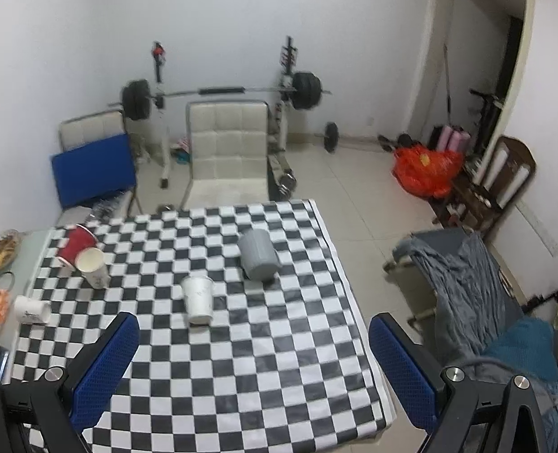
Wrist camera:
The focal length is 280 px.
> Which is closer to where the photo was taken from, the spot at (39, 280) or the spot at (454, 104)?
The spot at (39, 280).
> Distance of the spot at (285, 70) relative to the spot at (216, 278)? I need it in feet.
6.4 feet.
> Distance of the spot at (216, 278) from the lens? I need it in feet.
2.2 feet.
> Is the spot at (350, 123) nearer than 20 feet to the camera or not?
Yep.
